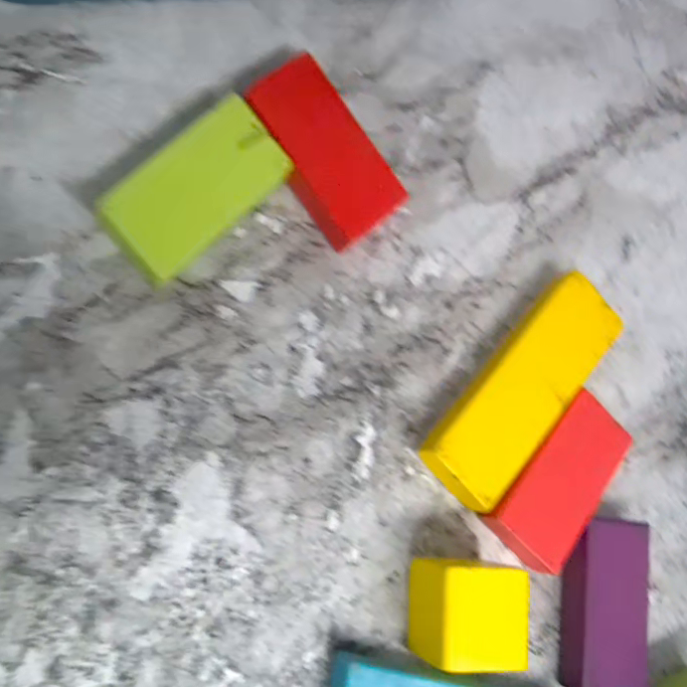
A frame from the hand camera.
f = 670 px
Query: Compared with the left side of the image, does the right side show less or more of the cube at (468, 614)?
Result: more
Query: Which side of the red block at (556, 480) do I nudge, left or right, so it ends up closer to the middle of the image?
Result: right
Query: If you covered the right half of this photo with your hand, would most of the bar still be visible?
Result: no
